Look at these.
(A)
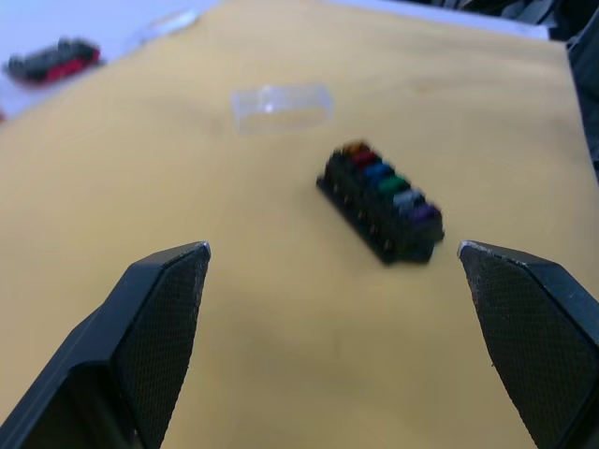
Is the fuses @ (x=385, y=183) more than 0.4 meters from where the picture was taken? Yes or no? no
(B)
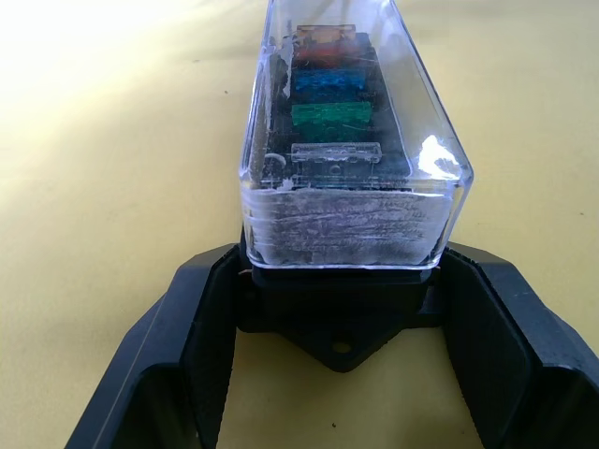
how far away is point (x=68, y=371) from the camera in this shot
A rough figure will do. The range from the camera to point (x=68, y=371) is 0.09 meters.
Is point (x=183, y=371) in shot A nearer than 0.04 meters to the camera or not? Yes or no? no
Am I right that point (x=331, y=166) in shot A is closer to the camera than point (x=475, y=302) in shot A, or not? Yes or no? no
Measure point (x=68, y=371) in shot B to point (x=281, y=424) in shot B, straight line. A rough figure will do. A string stretched from point (x=68, y=371) in shot B to point (x=281, y=424) in shot B would measure 0.06 meters.
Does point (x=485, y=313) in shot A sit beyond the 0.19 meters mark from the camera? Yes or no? no
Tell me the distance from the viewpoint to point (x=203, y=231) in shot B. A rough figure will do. The depth at point (x=203, y=231) in shot B is 0.12 meters.
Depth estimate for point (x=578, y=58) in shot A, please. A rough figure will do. Measured from the camera, point (x=578, y=58) in shot A is 0.52 meters away.
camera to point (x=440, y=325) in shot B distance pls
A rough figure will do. Relative to the camera, point (x=440, y=325) in shot B sits at a depth of 0.09 meters.
